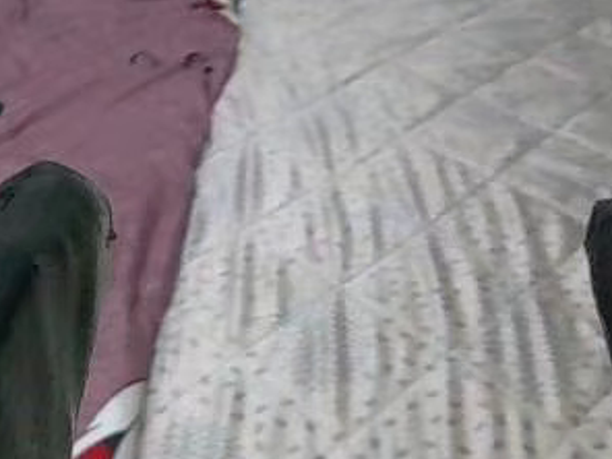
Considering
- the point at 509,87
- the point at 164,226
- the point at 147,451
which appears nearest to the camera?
the point at 147,451

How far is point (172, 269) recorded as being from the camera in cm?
62.9

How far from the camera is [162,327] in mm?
597

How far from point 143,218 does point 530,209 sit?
12.45 inches

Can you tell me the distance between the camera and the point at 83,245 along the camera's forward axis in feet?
0.29

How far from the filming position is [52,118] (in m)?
0.75

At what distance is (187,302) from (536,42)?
0.51 m

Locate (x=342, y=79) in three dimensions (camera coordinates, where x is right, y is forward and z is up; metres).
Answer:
(0.037, 0.847, 0.153)

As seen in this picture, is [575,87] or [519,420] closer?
[519,420]

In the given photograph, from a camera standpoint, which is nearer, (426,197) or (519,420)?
(519,420)

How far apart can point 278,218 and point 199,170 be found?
0.302 ft

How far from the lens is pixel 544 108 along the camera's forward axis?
2.661 feet

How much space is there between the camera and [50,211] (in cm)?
8.5

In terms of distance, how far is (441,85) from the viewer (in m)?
0.84

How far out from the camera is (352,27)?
36.36 inches

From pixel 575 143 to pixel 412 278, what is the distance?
0.793 feet

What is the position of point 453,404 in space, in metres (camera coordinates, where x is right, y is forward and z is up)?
(0.096, 0.557, -0.113)

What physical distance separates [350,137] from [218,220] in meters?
0.16

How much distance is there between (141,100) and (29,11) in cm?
22.0

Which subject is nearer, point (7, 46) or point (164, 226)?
point (164, 226)

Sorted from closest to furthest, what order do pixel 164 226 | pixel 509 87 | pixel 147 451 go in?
pixel 147 451
pixel 164 226
pixel 509 87

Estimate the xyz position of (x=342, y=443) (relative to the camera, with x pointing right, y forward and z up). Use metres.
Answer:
(0.022, 0.533, -0.132)

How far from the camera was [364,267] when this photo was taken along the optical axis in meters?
0.65
